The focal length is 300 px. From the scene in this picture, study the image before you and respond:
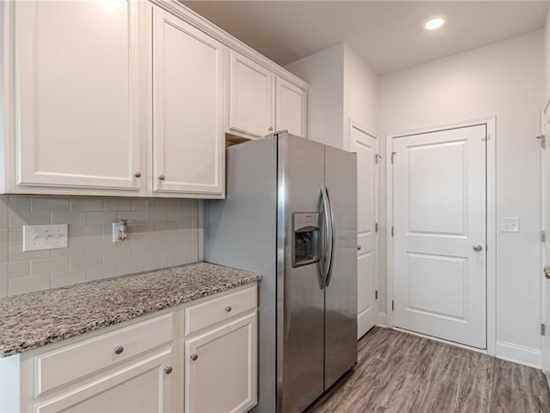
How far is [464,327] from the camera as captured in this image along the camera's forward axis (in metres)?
2.65

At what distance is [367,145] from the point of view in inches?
116

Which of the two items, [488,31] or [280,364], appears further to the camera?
[488,31]

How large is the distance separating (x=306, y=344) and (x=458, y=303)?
174cm

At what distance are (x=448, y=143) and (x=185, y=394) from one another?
2867 millimetres

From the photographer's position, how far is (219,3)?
6.81 feet

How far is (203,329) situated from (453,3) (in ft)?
8.73

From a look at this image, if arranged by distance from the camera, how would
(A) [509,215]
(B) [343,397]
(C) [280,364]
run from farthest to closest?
(A) [509,215] > (B) [343,397] > (C) [280,364]

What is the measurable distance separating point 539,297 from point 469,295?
1.62ft

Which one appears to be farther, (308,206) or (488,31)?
(488,31)

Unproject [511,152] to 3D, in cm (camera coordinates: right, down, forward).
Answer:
(201, -46, 243)

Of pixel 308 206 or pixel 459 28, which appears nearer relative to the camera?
pixel 308 206

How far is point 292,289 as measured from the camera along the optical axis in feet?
5.66

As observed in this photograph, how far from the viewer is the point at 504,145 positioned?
8.10 feet

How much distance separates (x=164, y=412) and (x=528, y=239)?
9.33 feet

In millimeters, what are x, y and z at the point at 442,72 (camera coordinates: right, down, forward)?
(1608, -1289, 2782)

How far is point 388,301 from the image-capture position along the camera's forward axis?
10.2 ft

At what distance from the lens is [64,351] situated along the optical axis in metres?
1.05

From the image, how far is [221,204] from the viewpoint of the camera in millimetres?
2048

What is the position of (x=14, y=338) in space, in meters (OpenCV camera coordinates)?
(-0.82, 0.42, 0.97)

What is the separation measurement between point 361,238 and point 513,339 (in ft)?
4.86

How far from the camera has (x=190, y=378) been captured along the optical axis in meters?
1.45

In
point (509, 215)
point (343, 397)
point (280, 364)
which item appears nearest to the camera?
point (280, 364)
